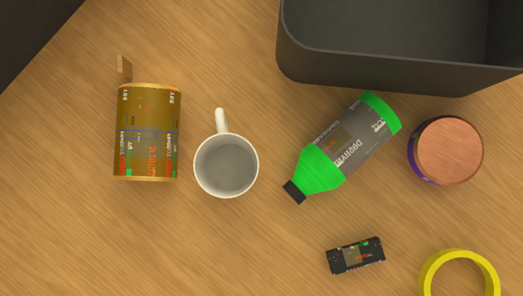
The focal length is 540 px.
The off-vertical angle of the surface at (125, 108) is 57°.
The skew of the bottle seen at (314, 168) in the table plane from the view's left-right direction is 43°.
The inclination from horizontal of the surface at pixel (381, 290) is 0°.
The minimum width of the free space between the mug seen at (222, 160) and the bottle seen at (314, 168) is 3.4 cm.
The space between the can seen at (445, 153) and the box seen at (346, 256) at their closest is 9.1 cm.
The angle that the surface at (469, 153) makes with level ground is 0°.
